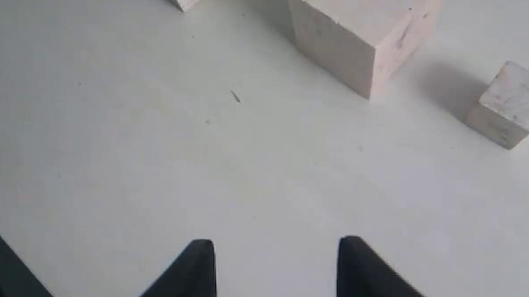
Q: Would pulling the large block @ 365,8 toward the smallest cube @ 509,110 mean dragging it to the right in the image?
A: yes
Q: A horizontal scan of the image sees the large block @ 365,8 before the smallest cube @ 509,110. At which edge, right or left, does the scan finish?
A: right
